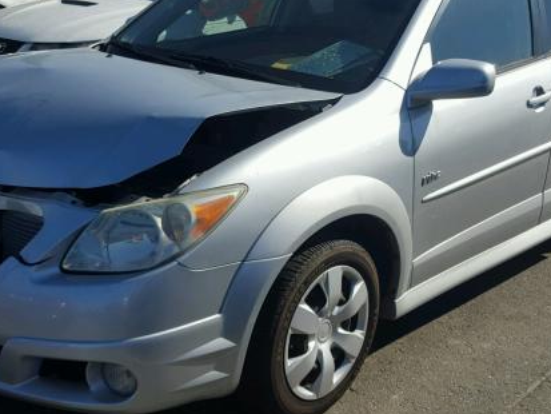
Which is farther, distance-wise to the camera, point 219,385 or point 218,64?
point 218,64

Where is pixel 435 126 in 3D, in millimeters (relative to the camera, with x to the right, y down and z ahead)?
(666, -336, 3840)

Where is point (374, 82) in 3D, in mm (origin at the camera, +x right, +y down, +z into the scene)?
(400, -505, 3735)

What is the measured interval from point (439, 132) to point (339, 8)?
80 cm

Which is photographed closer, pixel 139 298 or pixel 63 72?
pixel 139 298

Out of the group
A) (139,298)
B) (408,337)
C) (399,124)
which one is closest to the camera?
(139,298)

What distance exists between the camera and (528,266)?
5.30m

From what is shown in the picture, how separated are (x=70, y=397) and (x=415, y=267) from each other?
1580 millimetres

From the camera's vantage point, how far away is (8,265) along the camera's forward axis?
306 centimetres

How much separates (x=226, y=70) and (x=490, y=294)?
75.1 inches

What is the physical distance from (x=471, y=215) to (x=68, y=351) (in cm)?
199

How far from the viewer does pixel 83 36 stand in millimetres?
7547

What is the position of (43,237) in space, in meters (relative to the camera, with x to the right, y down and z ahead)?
(-0.77, 0.10, 3.08)

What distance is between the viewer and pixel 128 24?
15.6 ft

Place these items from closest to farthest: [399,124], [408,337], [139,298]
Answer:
[139,298] < [399,124] < [408,337]

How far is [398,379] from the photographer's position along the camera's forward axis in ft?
13.0

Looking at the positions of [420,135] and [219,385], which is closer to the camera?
[219,385]

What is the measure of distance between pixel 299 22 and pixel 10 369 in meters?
2.16

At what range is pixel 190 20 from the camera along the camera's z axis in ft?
15.2

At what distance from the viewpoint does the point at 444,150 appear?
3.88 metres

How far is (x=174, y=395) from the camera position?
309 cm

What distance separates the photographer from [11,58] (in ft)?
14.4

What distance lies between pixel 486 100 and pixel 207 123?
1298 millimetres
